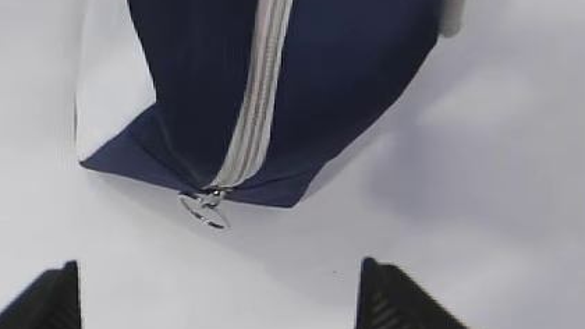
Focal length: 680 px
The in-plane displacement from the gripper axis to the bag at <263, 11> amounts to 1 inch to the right and 1 inch up.
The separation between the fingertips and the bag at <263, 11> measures 5 inches.
